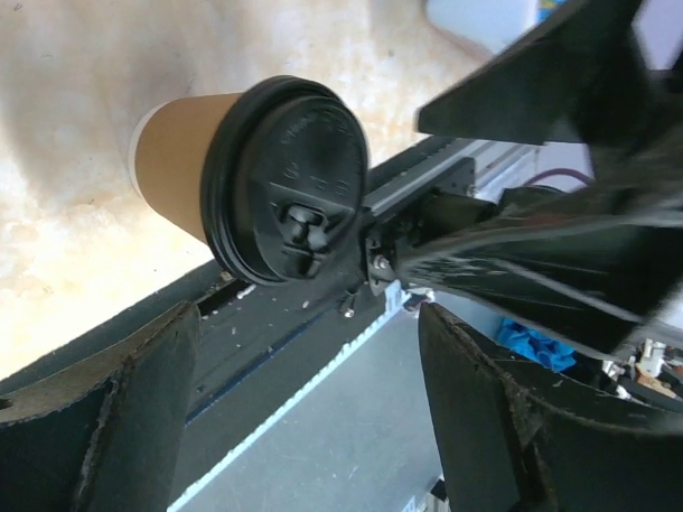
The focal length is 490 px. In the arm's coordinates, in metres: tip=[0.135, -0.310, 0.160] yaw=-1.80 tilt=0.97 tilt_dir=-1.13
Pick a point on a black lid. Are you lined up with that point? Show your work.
Black lid: pixel (284, 165)
Going straight down, the gripper lands at: (90, 228)
Offset right in the image ≈ 0.032 m
Offset up in the image ≈ 0.038 m
Image right, in the arm's axes = (cos(yaw), sin(yaw)) = (cos(-1.80), sin(-1.80)) = (-0.227, -0.974)
Image up, in the arm's axes = (-sin(yaw), cos(yaw)) = (0.974, -0.227)
Move = offset right · image right + offset up · image up = 0.032 · (-0.227, -0.974) + 0.038 · (0.974, -0.227) = (0.030, -0.040) m
New position = tip + move = (0.135, -0.310) + (0.030, -0.040) = (0.165, -0.350) m
Distance to move = √(0.030² + (-0.040)²) = 0.050 m
Lined up (within 0.02 m)? 0.050 ≥ 0.02, so no
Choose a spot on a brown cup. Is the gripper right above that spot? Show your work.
Brown cup: pixel (176, 129)
Going straight down, the gripper lands at: (90, 228)
Offset right in the image ≈ 0.022 m
Offset up in the image ≈ 0.049 m
Image right, in the arm's axes = (cos(yaw), sin(yaw)) = (cos(-1.80), sin(-1.80)) = (-0.227, -0.974)
Image up, in the arm's axes = (-sin(yaw), cos(yaw)) = (0.974, -0.227)
Move = offset right · image right + offset up · image up = 0.022 · (-0.227, -0.974) + 0.049 · (0.974, -0.227) = (0.043, -0.033) m
New position = tip + move = (0.135, -0.310) + (0.043, -0.033) = (0.178, -0.343) m
Distance to move = √(0.043² + (-0.033)²) = 0.054 m
Lined up (within 0.02 m)? 0.054 ≥ 0.02, so no
